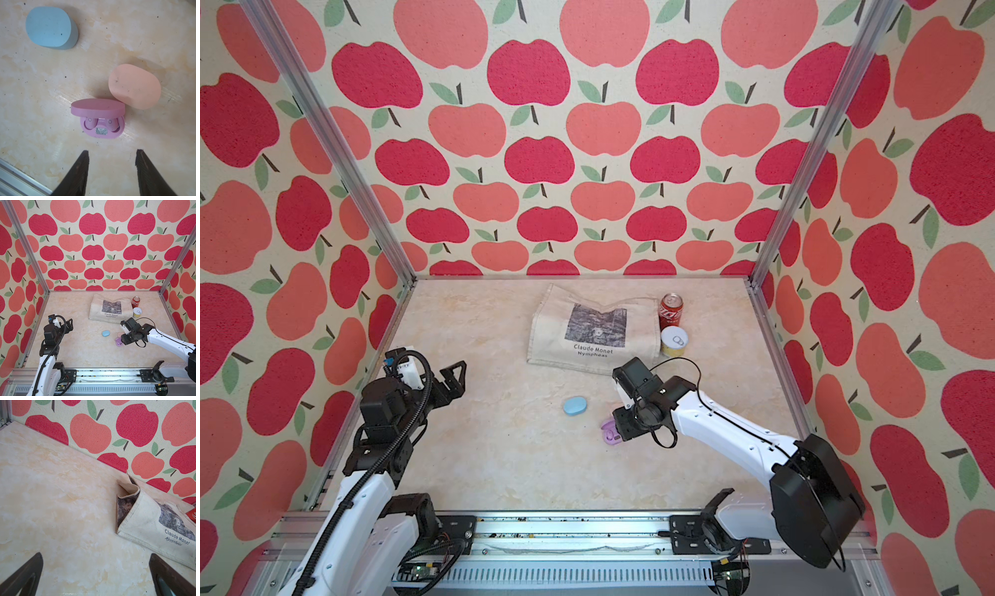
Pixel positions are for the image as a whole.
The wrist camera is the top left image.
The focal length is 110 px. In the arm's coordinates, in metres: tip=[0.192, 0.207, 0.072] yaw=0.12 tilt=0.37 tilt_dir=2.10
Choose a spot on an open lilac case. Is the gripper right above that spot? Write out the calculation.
Open lilac case: pixel (106, 136)
Where the gripper would land: (117, 132)
Offset right in the image: about -0.015 m
Offset up in the image: about -0.006 m
Image right, in the arm's axes = (cos(yaw), sin(yaw)) = (cos(0.12), sin(0.12)) = (0.993, 0.120)
Image up, in the arm's axes = (-sin(yaw), cos(yaw)) = (-0.120, 0.993)
Move = offset right * image right + offset up * image up = -0.015 * (0.993, 0.120) + (-0.006) * (-0.120, 0.993) = (-0.014, -0.008) m
New position = tip + move = (0.192, 0.207) + (-0.014, -0.008) = (0.178, 0.199) m
Distance to move = sqrt((-0.014)^2 + (-0.008)^2) = 0.016 m
Lined up (within 0.02 m)? 0.016 < 0.02, so yes
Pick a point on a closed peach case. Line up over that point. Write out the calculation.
Closed peach case: pixel (134, 86)
Where the gripper would land: (117, 132)
Offset right in the image: about 0.019 m
Offset up in the image: about 0.055 m
Image right, in the arm's axes = (cos(yaw), sin(yaw)) = (cos(0.12), sin(0.12)) = (0.993, 0.120)
Image up, in the arm's axes = (-sin(yaw), cos(yaw)) = (-0.120, 0.993)
Move = offset right * image right + offset up * image up = 0.019 * (0.993, 0.120) + 0.055 * (-0.120, 0.993) = (0.012, 0.057) m
New position = tip + move = (0.192, 0.207) + (0.012, 0.057) = (0.204, 0.264) m
Distance to move = sqrt(0.012^2 + 0.057^2) = 0.058 m
Lined up before moving (within 0.02 m)? 0.058 >= 0.02, so no
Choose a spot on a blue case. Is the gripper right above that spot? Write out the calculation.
Blue case: pixel (51, 27)
Where the gripper would land: (117, 132)
Offset right in the image: about -0.078 m
Offset up in the image: about 0.117 m
Image right, in the arm's axes = (cos(yaw), sin(yaw)) = (cos(0.12), sin(0.12)) = (0.993, 0.120)
Image up, in the arm's axes = (-sin(yaw), cos(yaw)) = (-0.120, 0.993)
Move = offset right * image right + offset up * image up = -0.078 * (0.993, 0.120) + 0.117 * (-0.120, 0.993) = (-0.091, 0.107) m
New position = tip + move = (0.192, 0.207) + (-0.091, 0.107) = (0.101, 0.314) m
Distance to move = sqrt((-0.091)^2 + 0.107^2) = 0.140 m
Lined up (within 0.02 m)? 0.140 >= 0.02, so no
